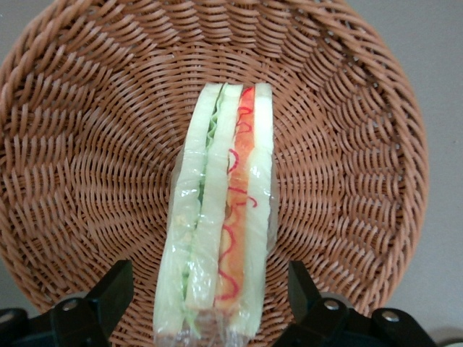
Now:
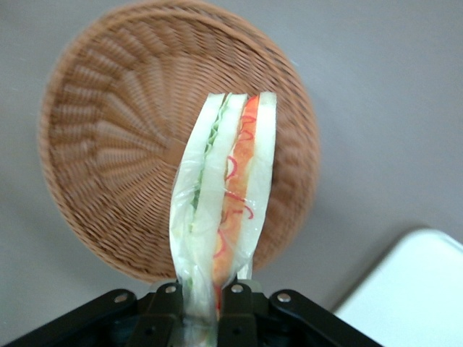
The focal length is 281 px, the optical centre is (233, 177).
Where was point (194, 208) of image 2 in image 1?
moved
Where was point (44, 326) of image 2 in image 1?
on the gripper
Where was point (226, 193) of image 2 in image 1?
moved
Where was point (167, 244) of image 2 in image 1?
[151, 303]
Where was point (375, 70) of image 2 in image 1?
out of view
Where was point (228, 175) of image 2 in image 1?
moved
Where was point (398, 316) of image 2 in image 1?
out of view
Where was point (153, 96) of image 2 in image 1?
[188, 96]
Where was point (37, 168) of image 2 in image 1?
out of view
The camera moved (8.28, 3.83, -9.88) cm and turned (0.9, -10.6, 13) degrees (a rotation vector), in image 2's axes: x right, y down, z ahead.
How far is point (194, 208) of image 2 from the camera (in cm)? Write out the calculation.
In image 1: it moved, so can't triangulate
Estimated depth ≈ 14.9 cm
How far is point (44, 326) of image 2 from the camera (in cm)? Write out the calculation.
In image 1: it moves with the camera, so can't triangulate
Estimated depth ≈ 9.3 cm
